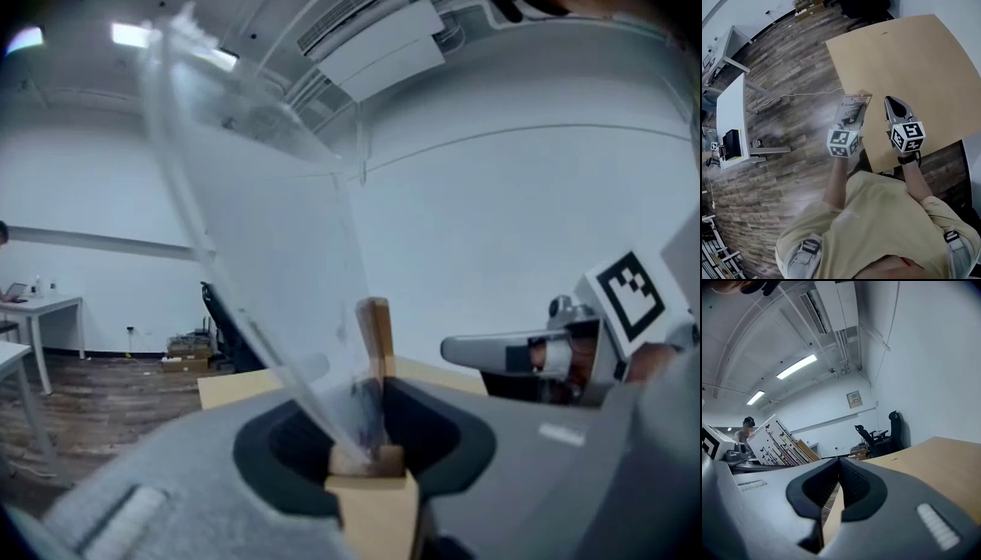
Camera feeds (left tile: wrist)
Query: How much is the distance from the spot at pixel (427,302) to the spot at pixel (484,270) in centimetres?
Result: About 33.5 centimetres
Query: between the spot at pixel (427,302) and the spot at pixel (396,198) which is further from camera
Result: The spot at pixel (396,198)
Query: Would the spot at pixel (484,270) be farther from the viewpoint than the spot at pixel (217,388)?
Result: Yes
Query: what depth is the spot at pixel (446,311) at
(Unit: centimetres)
Result: About 87.0 centimetres
